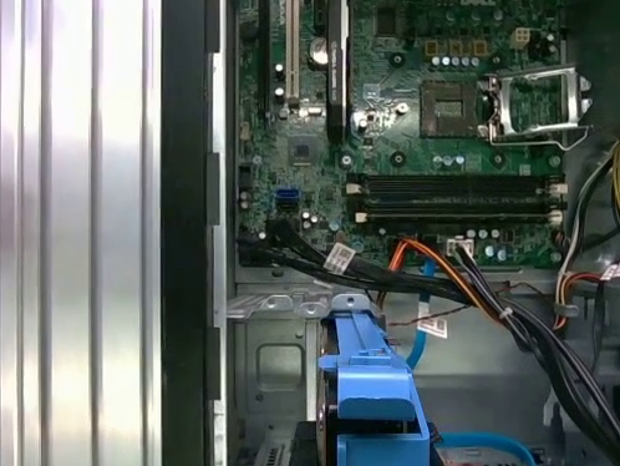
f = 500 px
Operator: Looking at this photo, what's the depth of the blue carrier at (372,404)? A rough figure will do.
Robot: It's about 12 cm away.
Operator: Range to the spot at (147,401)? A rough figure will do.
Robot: Roughly 38 cm from the viewpoint.
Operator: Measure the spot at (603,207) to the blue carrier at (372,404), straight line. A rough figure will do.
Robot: Estimated: 34 cm.
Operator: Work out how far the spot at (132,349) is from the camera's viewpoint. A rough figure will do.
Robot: Looks like 38 cm.
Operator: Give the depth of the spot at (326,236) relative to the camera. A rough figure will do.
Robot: Approximately 37 cm.
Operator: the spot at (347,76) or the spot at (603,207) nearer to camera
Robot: The spot at (347,76) is the nearer one.
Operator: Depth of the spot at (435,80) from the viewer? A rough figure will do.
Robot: The depth is 37 cm.
